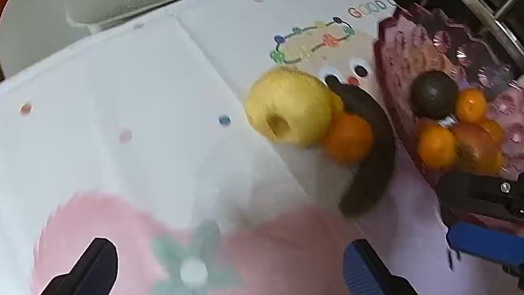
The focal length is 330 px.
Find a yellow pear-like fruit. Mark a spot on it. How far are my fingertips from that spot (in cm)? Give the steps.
Where the fingertips would meet: at (225, 242), depth: about 13.1 cm
Yellow pear-like fruit: at (287, 105), depth: about 23.9 cm
Ahead = object depth - fingertip depth = 23.9 - 13.1 = 10.8 cm
Right of the fingertips: about 4.6 cm
Down from the fingertips: about -7.4 cm
Distance = sqrt(ahead^2 + right^2 + down^2) = sqrt(10.8^2 + 4.6^2 + (-7.4)^2) = 13.9 cm
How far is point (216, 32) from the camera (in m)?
0.338
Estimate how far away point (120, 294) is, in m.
0.230
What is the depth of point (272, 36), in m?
0.346
